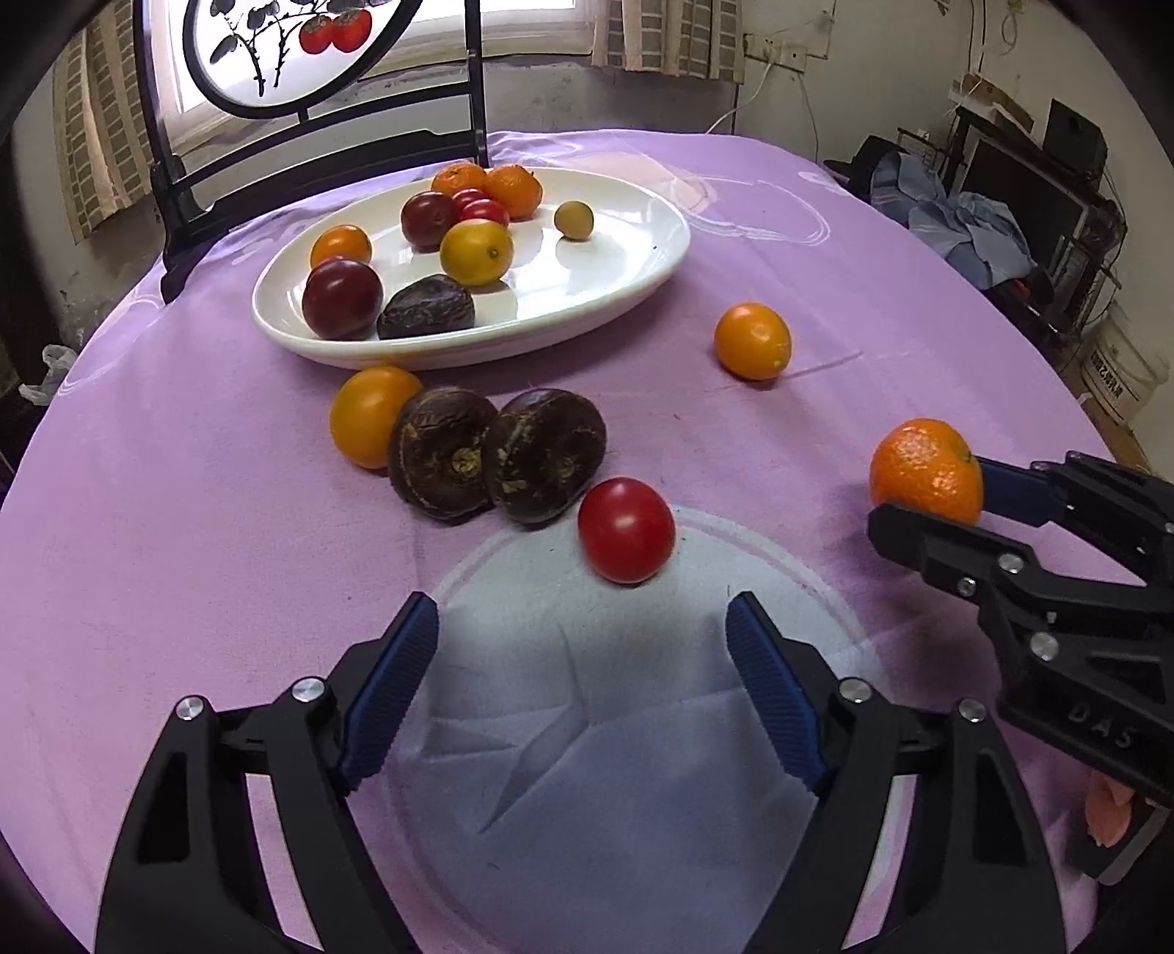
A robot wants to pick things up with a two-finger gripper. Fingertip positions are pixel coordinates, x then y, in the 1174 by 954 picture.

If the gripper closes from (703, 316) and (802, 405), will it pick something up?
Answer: Yes

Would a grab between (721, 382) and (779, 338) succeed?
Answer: Yes

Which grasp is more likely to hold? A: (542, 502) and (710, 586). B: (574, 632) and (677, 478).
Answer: B

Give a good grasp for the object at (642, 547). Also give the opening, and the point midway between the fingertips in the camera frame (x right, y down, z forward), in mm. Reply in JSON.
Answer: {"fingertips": [[550, 589], [686, 501]], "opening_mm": 53, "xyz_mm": [13, 18, 137]}

